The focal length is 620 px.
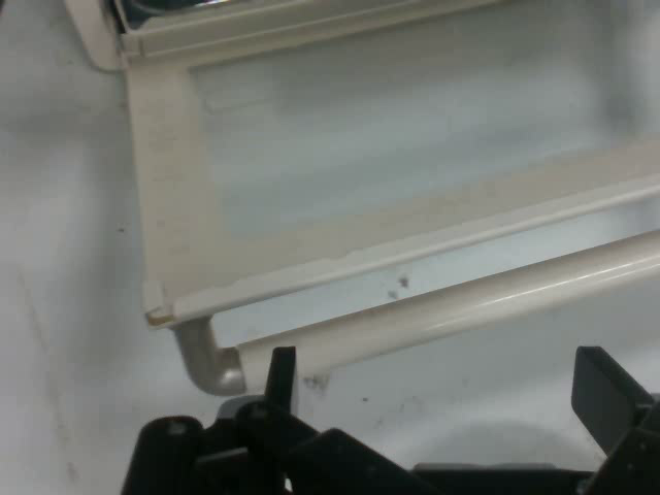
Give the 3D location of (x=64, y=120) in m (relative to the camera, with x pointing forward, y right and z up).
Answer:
(0.446, -0.188, 0.090)

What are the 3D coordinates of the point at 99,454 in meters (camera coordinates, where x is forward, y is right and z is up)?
(0.372, -0.136, -0.123)

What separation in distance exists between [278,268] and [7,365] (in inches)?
9.32

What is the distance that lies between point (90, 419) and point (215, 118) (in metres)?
0.21

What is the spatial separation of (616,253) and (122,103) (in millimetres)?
342

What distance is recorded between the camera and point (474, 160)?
0.43m

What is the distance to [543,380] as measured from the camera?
402mm

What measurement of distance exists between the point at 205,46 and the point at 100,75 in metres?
0.09

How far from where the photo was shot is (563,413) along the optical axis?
39.6cm

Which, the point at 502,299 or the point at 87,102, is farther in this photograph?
the point at 87,102

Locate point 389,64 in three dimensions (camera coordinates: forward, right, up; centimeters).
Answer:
(44.4, 4.2, 13.0)

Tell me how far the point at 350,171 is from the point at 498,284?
0.17m

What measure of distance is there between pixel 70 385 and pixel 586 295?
0.978ft

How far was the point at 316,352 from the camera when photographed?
0.868 ft

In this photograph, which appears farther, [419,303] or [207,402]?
[207,402]

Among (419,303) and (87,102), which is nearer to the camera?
(419,303)

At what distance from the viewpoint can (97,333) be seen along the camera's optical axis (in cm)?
39.5

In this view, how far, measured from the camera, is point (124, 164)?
0.44 m

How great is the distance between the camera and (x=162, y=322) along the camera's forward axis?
23.5 cm

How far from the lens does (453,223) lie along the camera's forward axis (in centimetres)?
25.3

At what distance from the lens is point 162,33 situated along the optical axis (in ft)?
1.34
